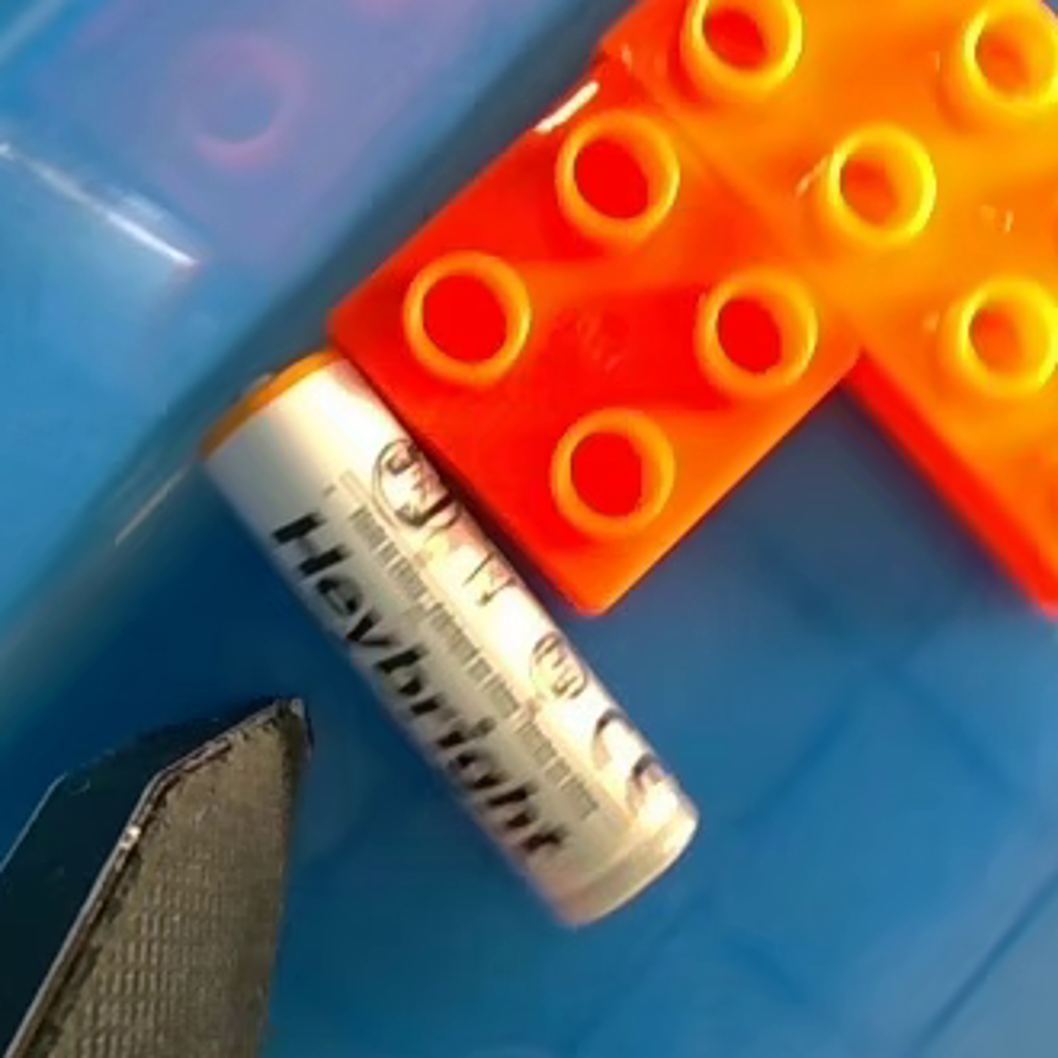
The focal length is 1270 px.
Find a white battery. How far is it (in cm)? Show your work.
Position in the image: (466, 658)
Edges: (256, 389), (642, 885)
Size in the image = sqrt((642 - 256)^2 + (885 - 389)^2) = 628 px
True size: about 4.6 cm
Distance = focal length * true size / size in the image = 1270 * 4.6 / 628 = 9.3 cm
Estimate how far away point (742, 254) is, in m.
0.098
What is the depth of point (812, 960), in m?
0.114
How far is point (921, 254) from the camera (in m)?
0.099
